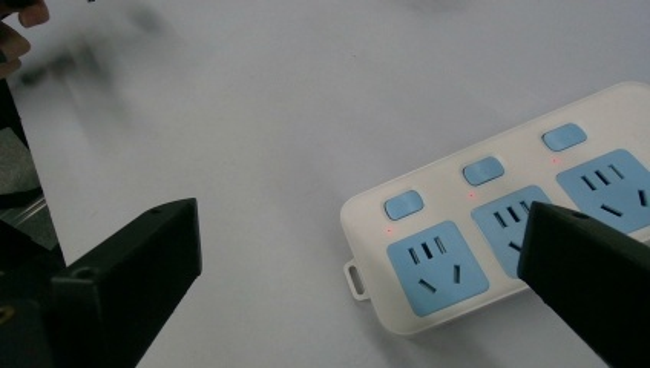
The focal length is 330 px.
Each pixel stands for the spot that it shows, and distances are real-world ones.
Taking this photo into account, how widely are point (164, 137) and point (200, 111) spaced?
0.035m

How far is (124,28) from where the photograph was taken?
0.359 m

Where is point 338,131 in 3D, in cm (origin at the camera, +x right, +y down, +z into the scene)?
(0.9, -3.6, 22.7)

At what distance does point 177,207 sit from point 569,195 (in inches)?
6.23

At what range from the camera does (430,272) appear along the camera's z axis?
14.6cm

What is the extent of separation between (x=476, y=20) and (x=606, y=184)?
153 millimetres

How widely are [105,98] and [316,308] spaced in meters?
0.282

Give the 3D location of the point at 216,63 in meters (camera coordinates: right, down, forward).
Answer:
(-0.094, -0.106, 0.292)

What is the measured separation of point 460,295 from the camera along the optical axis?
0.139 metres

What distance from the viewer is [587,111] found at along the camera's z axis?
16.2cm

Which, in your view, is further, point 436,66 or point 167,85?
point 167,85

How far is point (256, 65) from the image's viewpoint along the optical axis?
278 millimetres

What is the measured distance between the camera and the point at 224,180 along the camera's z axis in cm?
23.3

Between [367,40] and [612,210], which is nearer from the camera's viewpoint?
[612,210]

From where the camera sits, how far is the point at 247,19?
0.310 metres

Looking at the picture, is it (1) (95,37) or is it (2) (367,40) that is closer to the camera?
(2) (367,40)

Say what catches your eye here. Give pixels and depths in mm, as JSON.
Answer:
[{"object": "strip", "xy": [491, 230], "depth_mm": 147}]

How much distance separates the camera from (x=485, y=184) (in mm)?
158
